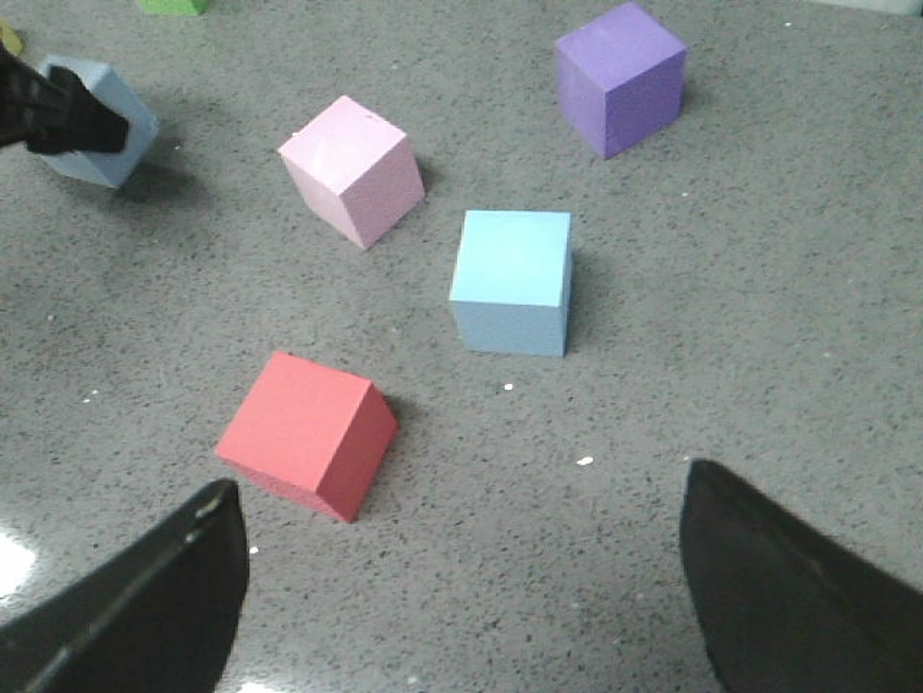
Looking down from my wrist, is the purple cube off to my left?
no
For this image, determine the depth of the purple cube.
44.4 centimeters
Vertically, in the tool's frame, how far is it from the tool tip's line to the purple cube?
7.0 centimeters up
